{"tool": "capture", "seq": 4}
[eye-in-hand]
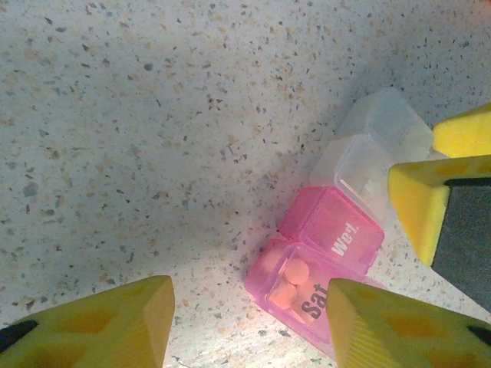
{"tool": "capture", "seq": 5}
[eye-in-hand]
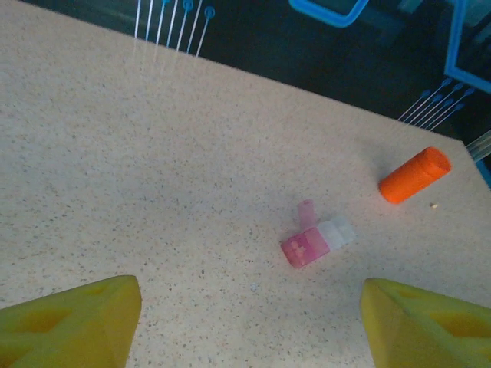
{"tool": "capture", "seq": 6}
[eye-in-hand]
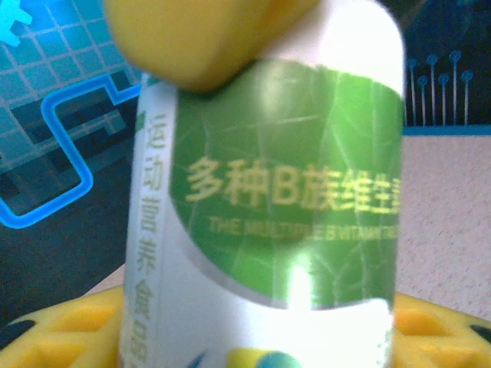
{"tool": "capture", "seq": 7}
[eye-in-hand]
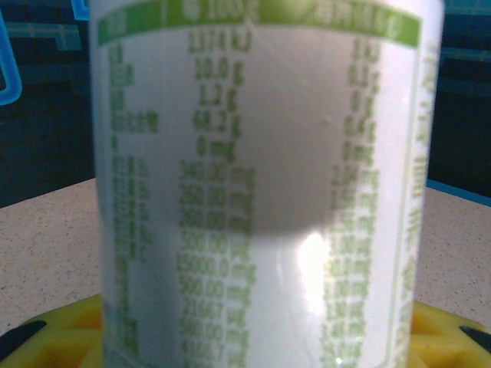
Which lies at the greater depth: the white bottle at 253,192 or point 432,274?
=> Point 432,274
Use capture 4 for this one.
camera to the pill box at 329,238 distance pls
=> 4.8 inches
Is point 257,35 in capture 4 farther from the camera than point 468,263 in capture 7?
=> No
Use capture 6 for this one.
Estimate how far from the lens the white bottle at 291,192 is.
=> 1.6 inches
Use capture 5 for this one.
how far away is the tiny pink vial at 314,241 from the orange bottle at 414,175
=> 8.8 inches
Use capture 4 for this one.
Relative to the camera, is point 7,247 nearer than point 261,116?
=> Yes
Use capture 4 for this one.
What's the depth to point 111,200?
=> 4.4 inches
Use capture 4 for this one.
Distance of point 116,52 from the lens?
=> 4.5 inches
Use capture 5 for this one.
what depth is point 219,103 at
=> 20.2 inches
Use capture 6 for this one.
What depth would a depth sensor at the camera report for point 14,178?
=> 16.1 inches
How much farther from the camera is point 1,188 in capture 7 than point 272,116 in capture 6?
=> 14.9 inches
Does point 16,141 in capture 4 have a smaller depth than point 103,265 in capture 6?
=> Yes
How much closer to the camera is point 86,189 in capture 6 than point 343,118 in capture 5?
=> 6.4 inches
